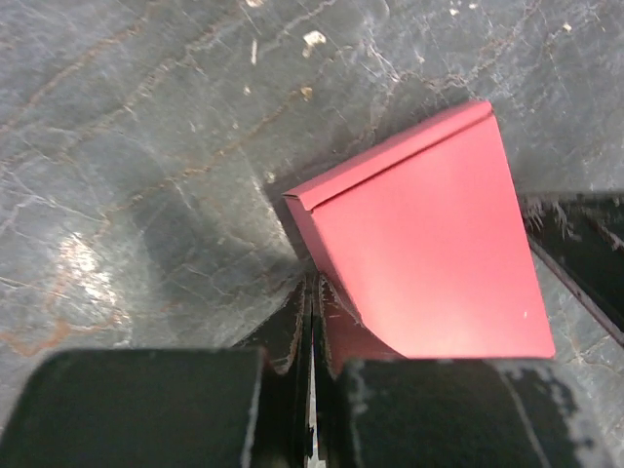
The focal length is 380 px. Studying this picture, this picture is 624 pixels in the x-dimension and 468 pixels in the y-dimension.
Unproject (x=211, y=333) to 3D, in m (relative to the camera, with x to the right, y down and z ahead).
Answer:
(-0.040, 0.037, 0.142)

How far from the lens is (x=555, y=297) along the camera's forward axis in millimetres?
209

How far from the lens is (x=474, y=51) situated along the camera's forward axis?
0.164 metres

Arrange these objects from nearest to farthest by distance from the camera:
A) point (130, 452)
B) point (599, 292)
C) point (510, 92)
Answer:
point (130, 452) < point (599, 292) < point (510, 92)

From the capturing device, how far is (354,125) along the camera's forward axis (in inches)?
5.88

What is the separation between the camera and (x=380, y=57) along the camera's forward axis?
149mm

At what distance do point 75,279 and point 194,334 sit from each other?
0.044 metres

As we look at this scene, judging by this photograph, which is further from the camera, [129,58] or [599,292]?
[599,292]

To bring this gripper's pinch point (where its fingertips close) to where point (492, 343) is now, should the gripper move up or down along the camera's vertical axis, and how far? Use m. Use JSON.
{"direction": "down", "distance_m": 0.026}

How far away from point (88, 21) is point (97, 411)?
0.408 ft

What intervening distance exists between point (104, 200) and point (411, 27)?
0.131m

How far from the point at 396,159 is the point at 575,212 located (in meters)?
0.083

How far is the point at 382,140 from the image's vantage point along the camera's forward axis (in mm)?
155

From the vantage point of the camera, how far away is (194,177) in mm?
131

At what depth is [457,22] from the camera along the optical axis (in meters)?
0.159

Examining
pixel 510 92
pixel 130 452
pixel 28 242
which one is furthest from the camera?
pixel 510 92

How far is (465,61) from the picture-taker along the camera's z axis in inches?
6.42

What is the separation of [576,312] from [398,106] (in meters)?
0.163

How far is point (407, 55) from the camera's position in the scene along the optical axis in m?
0.153

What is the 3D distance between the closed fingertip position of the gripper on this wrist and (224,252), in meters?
0.036

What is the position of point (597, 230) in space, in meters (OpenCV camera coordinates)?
(0.108, -0.002, 0.146)

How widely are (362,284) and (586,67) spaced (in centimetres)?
16.6

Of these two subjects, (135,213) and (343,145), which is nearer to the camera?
(135,213)

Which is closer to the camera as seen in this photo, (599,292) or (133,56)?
(133,56)

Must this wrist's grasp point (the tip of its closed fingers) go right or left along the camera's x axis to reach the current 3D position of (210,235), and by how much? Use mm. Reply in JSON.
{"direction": "left", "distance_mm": 36}

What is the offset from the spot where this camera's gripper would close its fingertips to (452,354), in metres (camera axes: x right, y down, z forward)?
(0.056, 0.028, 0.002)

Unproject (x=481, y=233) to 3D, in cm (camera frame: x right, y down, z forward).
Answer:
(6.3, -0.1, 14.6)
